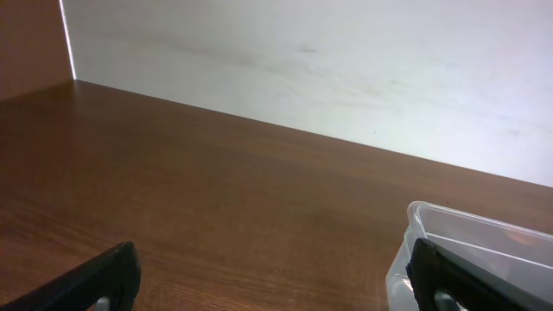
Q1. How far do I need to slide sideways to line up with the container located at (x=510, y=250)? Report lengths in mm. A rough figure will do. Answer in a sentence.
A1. It's 232 mm to the right.

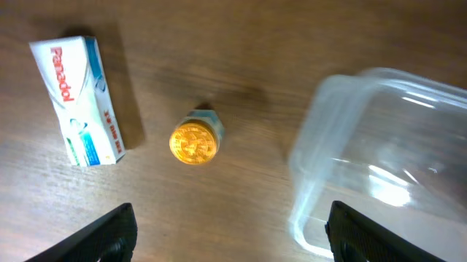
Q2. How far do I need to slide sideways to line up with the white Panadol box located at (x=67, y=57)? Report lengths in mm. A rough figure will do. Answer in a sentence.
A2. It's 146 mm to the left.

